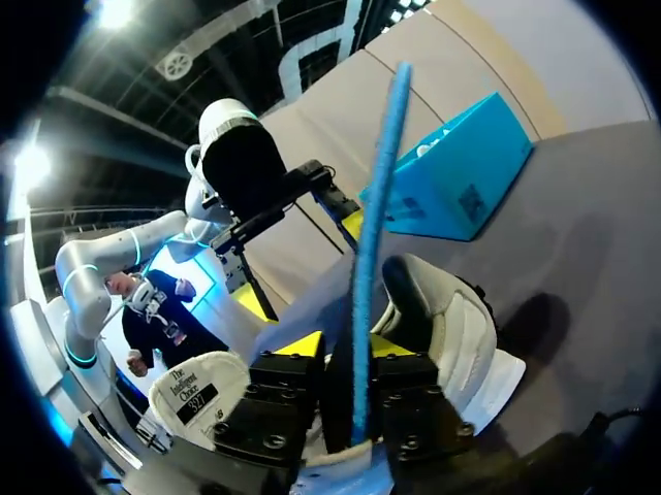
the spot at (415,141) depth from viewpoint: 159.8 centimetres
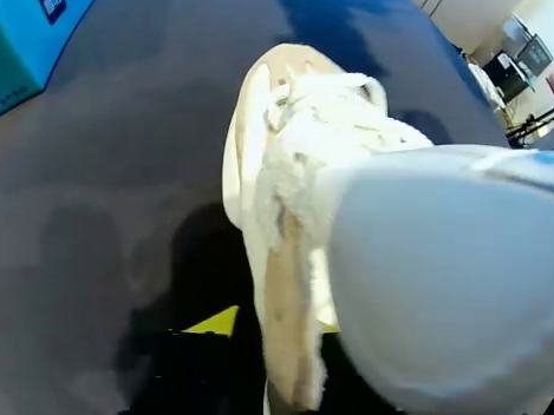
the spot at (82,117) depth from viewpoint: 16.0 centimetres
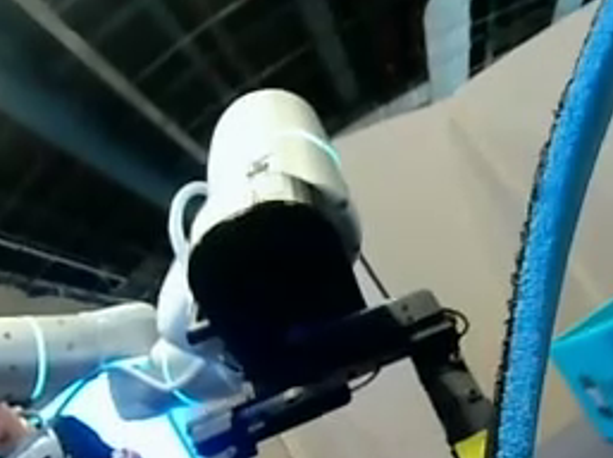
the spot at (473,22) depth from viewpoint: 505.6 centimetres
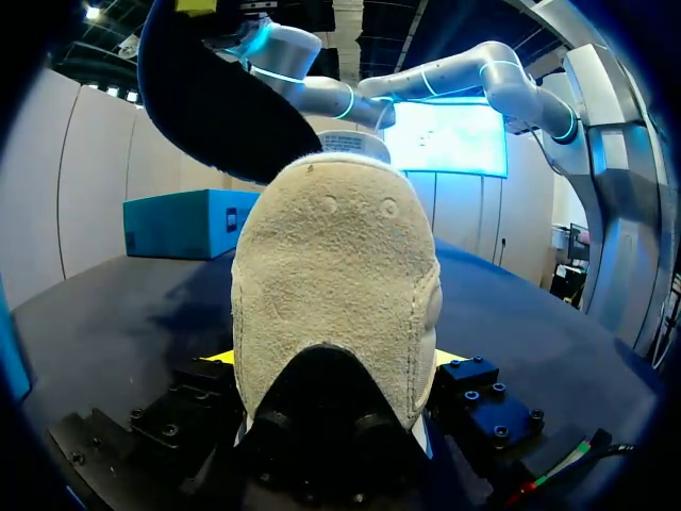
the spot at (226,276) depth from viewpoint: 32.2 centimetres
